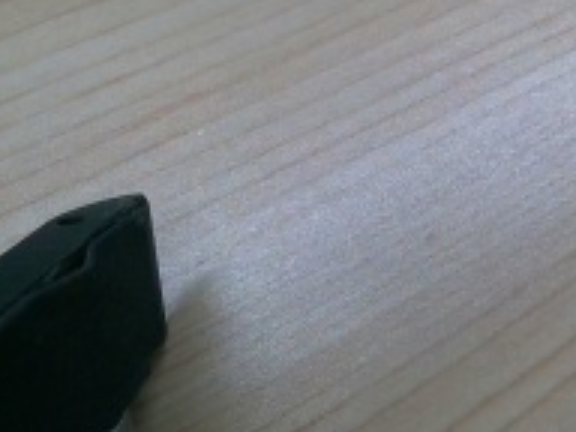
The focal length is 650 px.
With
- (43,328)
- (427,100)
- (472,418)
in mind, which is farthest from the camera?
(427,100)

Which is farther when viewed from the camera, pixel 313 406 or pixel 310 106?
pixel 310 106

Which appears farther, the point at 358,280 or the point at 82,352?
the point at 358,280

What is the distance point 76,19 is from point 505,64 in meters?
0.083

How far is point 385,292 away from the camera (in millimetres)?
102

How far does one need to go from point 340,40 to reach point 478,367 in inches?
2.56

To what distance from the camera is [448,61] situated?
0.384ft

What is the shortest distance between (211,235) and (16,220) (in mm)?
33

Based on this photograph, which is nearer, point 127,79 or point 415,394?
point 415,394

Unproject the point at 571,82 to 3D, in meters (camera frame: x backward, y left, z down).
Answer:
(-0.111, -0.052, -0.024)

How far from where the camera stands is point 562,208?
10.3 centimetres

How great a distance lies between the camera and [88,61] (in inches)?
5.07

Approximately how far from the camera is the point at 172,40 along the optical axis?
128 mm

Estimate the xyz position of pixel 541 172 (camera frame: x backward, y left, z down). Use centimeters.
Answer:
(-10.6, -4.3, -0.7)

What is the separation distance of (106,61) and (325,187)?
5.0cm

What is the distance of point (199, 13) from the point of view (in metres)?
0.130

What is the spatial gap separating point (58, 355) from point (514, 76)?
8.6 cm

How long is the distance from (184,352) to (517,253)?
0.177 feet

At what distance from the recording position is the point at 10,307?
2.66 inches

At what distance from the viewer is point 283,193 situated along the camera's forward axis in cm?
11.2

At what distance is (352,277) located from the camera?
0.104 m

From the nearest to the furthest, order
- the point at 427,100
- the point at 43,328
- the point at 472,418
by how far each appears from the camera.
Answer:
the point at 43,328 < the point at 472,418 < the point at 427,100

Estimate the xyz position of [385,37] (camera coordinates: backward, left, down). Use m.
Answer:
(-0.121, -0.019, -0.034)
